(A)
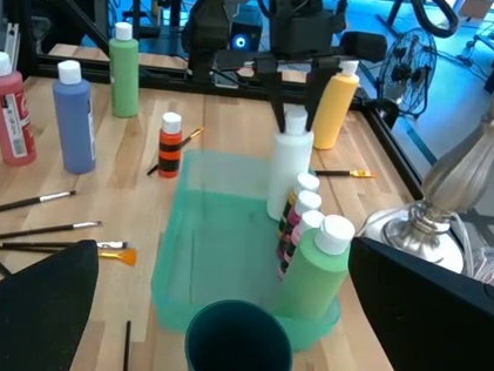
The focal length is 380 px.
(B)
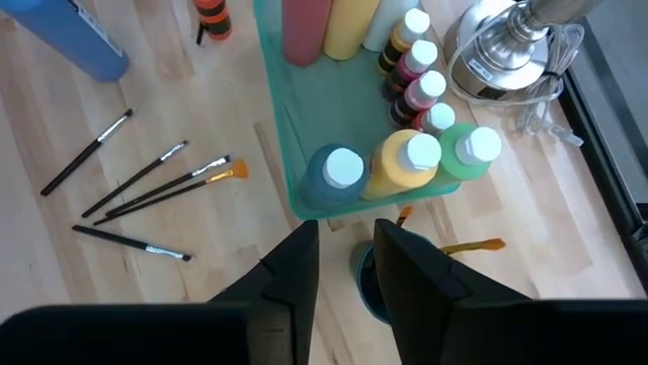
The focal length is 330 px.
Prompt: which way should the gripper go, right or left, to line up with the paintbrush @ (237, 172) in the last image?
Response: left

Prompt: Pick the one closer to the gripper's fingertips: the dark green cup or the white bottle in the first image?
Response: dark green cup

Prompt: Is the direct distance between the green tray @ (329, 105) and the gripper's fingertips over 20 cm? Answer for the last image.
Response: Yes.

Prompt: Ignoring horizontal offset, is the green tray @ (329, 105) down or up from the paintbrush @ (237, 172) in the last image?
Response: up

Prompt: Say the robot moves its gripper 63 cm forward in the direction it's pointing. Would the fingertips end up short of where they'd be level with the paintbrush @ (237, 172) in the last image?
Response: No.

